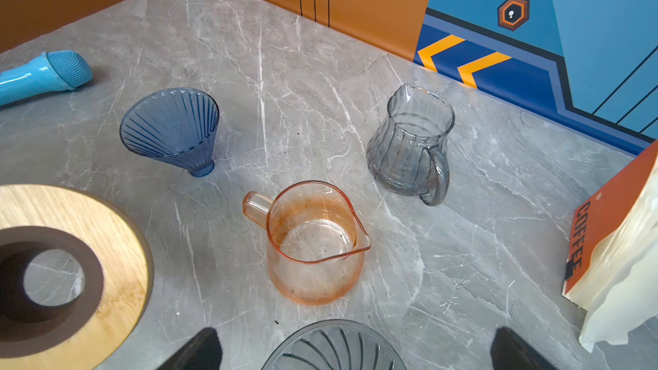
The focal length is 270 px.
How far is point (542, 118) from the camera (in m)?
0.46
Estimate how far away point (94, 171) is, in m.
0.34
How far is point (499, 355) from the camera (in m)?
0.09
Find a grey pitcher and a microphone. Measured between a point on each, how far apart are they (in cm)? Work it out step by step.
Grey pitcher: pixel (407, 160), depth ≈ 30.9 cm
Microphone: pixel (58, 71), depth ≈ 37.5 cm
Offset across the image ≈ 49.4 cm
Depth offset = 37.5 - 30.9 = 6.6 cm
Straight-line distance = √(offset across the image² + depth offset²) = √(49.4² + 6.6²) = 49.8 cm
